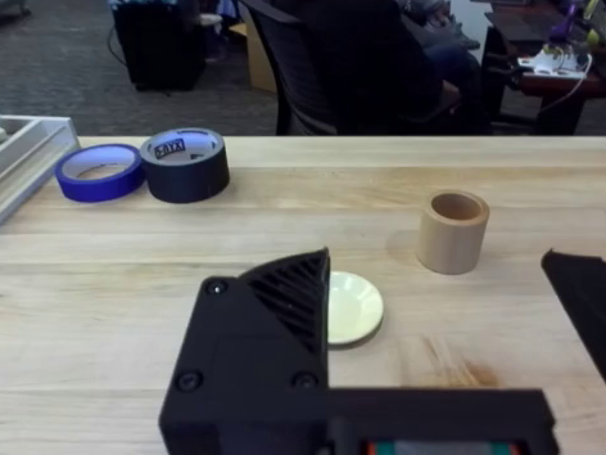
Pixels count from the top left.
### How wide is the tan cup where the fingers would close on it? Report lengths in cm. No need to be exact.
6

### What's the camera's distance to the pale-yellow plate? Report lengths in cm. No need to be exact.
39

